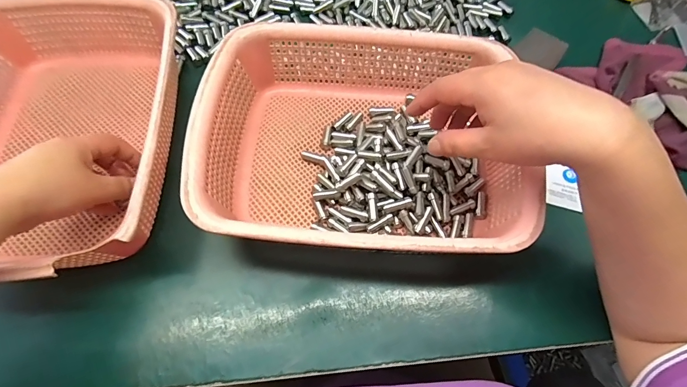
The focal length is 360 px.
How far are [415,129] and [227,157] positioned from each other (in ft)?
0.616

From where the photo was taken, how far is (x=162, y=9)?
1.202 feet

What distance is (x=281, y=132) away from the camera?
1.273ft

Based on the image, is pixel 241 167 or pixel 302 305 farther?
pixel 241 167

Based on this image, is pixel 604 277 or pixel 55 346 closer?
pixel 604 277

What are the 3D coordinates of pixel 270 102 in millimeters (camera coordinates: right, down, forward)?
(-79, -98, 398)

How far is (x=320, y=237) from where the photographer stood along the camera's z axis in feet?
0.899

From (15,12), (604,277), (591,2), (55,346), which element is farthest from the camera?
(591,2)

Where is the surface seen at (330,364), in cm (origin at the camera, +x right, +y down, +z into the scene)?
(-1.0, 14.4, 30.4)

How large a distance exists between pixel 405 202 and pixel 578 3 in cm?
41.5

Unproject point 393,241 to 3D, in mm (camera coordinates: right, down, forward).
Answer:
(38, 37, 276)

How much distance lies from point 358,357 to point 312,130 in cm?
23.0

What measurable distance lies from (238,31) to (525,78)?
0.839 ft

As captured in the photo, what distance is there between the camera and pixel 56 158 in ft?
0.883

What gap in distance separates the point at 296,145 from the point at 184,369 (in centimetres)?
22.7

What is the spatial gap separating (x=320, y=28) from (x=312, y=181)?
0.147m

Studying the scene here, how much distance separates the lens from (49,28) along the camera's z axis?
1.301 ft

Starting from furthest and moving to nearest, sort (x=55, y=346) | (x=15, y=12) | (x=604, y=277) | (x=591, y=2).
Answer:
(x=591, y=2) → (x=15, y=12) → (x=55, y=346) → (x=604, y=277)

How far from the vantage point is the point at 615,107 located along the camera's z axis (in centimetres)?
20.9

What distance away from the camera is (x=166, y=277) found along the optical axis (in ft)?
1.104

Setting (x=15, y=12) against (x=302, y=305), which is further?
(x=15, y=12)

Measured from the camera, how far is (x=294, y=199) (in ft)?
1.178

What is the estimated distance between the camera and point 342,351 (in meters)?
0.306
